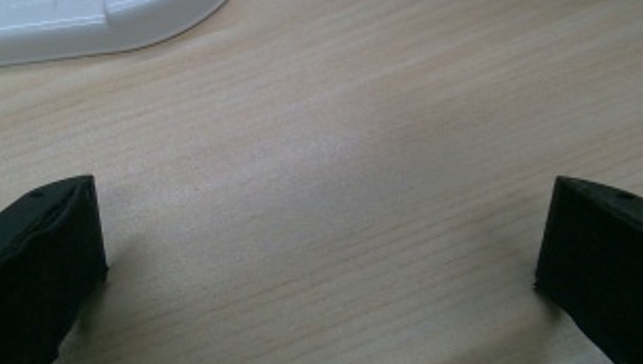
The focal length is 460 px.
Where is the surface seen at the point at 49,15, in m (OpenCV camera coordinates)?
(-0.073, -0.044, 0.115)

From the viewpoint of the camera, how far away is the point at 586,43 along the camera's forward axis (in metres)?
0.134

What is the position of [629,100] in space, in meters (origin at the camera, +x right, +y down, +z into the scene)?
(0.080, -0.021, 0.127)

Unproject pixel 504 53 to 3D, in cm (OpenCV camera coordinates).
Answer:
(5.0, -3.6, 13.1)

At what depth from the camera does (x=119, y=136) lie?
0.112 metres

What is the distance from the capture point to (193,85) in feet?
0.394

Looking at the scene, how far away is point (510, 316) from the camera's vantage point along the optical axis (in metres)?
0.101

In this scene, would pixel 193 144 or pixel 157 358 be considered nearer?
pixel 157 358

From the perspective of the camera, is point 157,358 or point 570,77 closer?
point 157,358

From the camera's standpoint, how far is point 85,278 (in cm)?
7.9

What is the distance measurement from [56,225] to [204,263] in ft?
0.122

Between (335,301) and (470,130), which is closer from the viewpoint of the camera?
(335,301)

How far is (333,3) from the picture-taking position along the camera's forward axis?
13.5cm

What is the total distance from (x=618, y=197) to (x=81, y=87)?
0.122 meters

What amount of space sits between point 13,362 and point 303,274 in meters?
0.057

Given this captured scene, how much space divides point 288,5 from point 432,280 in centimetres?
8.7

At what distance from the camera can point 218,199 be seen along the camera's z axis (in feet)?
0.352

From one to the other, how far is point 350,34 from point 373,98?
0.022m

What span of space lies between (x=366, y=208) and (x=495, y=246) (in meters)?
0.030

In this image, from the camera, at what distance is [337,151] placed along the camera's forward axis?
0.115m

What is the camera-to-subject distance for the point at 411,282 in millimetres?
103
